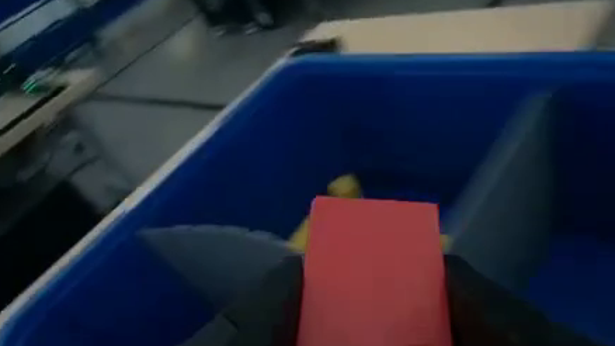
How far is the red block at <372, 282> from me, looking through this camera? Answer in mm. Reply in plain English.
From where the picture was taken, the red block at <372, 282> is about 92 mm away.
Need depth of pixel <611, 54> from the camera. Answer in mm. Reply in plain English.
Along the camera's viewing axis, pixel <611, 54> is 320 mm out.
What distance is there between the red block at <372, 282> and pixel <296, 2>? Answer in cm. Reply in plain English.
The segment joining the red block at <372, 282> and pixel <296, 2> has a length of 378.9 cm.
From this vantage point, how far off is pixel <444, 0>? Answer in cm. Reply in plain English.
Looking through the camera, pixel <444, 0> is about 262.4 cm away.
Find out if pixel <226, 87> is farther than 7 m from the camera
no
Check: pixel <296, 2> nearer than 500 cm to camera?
yes
